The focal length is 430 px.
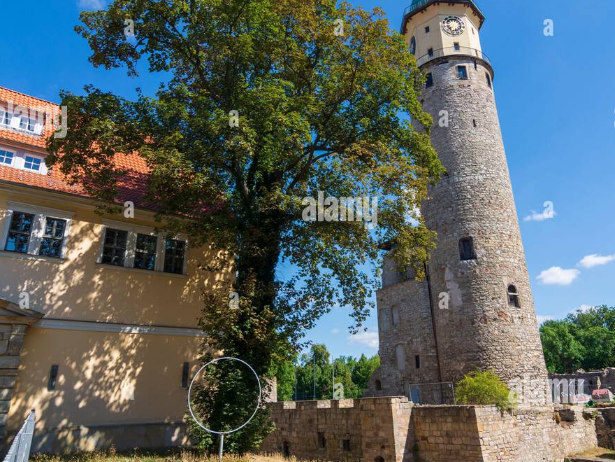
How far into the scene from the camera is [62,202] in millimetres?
15886

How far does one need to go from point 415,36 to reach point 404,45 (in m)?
18.5

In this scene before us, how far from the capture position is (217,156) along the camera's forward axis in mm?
13543

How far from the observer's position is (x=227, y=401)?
41.4 feet

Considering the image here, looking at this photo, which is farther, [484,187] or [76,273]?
[484,187]

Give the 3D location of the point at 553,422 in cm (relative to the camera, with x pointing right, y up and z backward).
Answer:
(1012, -784, -1658)

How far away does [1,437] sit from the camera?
42.1 ft

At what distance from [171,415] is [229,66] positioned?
40.8 feet

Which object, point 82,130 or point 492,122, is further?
point 492,122

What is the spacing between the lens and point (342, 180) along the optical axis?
47.6 feet

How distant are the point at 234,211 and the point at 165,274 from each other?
165 inches

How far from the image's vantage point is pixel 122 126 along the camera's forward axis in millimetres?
13676

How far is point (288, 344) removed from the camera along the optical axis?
13.6 metres

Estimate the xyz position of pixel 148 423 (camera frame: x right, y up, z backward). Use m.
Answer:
(-5.53, -6.75, -15.30)

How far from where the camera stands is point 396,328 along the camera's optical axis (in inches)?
1171

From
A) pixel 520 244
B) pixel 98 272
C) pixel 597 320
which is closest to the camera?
pixel 98 272

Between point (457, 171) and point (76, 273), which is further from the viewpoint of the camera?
point (457, 171)

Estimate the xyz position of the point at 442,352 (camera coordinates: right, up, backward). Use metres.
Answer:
(8.27, -7.42, -25.37)

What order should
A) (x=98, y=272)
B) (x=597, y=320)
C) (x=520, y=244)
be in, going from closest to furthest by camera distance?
1. (x=98, y=272)
2. (x=520, y=244)
3. (x=597, y=320)

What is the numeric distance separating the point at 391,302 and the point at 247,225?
1962 centimetres

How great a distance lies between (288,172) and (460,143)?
16312 mm

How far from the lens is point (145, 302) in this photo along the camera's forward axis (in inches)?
648

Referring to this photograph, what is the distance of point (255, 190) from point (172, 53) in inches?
213
